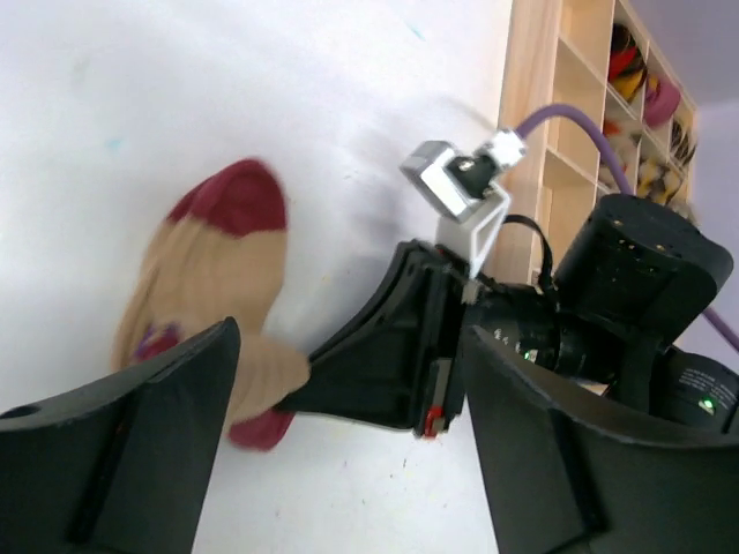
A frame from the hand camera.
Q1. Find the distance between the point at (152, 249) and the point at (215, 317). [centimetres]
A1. 4.8 cm

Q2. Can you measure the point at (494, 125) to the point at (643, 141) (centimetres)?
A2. 24.6 cm

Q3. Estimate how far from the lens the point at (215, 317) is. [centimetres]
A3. 24.4 cm

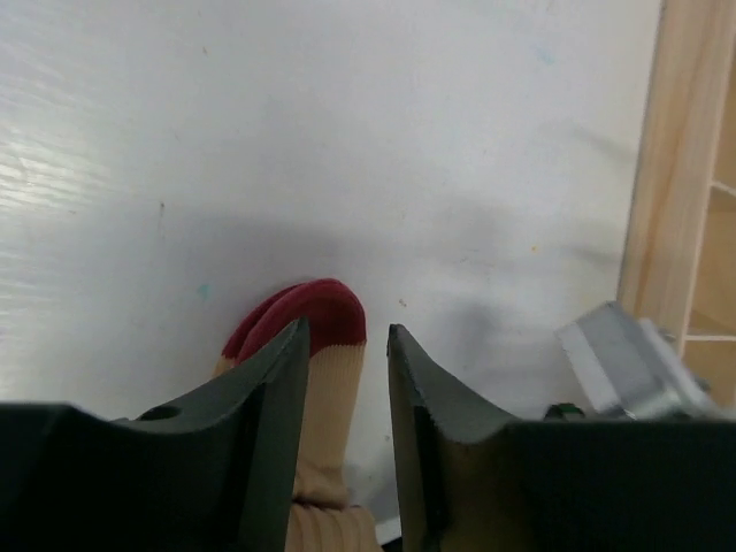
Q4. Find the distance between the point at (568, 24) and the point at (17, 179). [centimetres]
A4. 30.7 cm

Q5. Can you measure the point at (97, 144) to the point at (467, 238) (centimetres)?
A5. 18.6 cm

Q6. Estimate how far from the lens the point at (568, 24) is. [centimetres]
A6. 28.2 cm

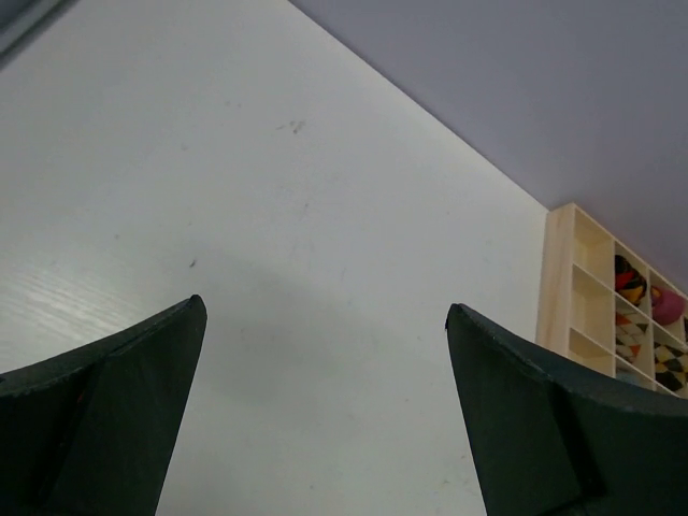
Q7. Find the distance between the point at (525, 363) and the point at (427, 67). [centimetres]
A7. 57.9 cm

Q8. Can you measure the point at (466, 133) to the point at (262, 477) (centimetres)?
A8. 55.4 cm

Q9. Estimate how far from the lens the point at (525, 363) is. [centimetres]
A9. 8.9 cm

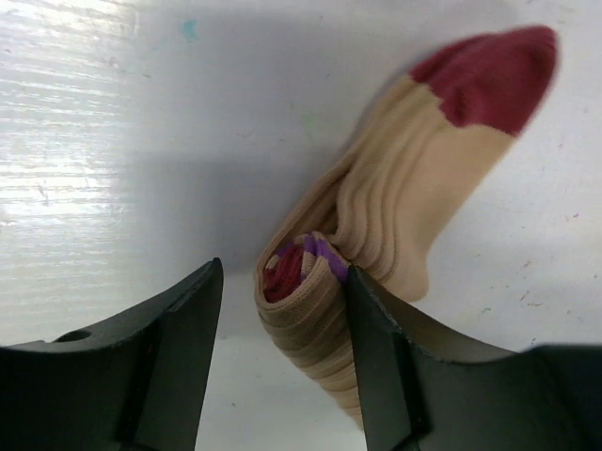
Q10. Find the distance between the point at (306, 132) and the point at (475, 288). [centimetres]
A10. 15.1 cm

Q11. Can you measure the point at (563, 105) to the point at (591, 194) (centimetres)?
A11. 6.9 cm

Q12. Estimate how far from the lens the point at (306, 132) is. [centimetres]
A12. 15.5 cm

